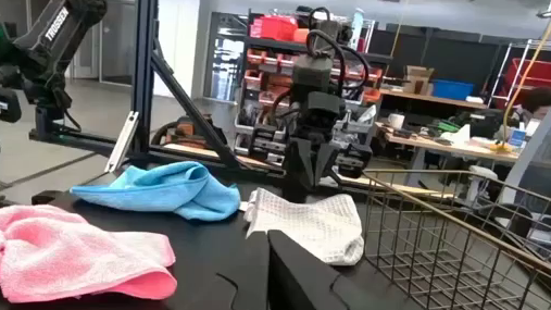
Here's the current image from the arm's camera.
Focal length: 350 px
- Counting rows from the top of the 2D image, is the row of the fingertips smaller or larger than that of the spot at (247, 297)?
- smaller
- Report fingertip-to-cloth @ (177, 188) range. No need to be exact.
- 441mm
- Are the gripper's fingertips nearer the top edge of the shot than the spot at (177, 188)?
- no
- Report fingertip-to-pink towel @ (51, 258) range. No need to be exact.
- 307mm
